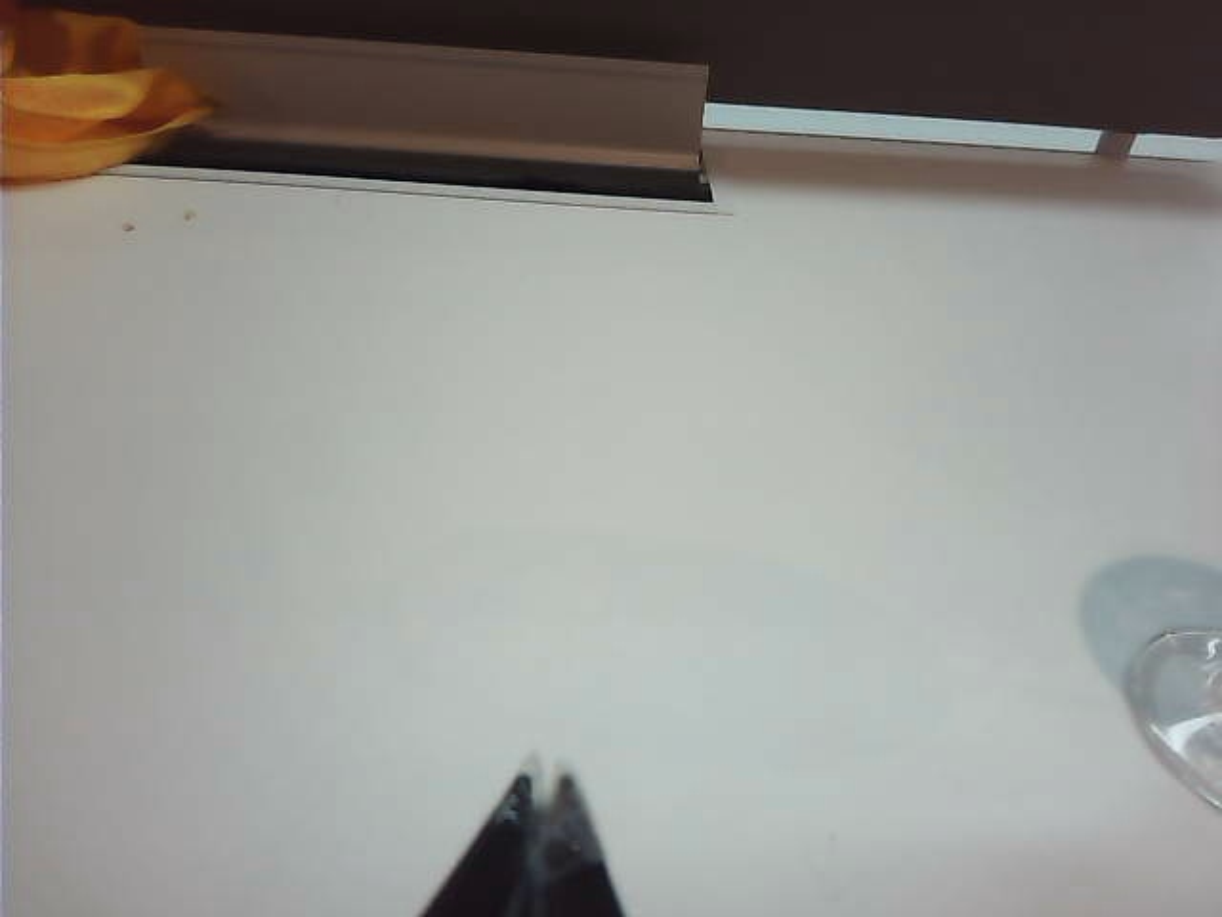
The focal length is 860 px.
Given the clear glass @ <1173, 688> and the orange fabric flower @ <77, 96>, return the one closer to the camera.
The nearer one is the clear glass.
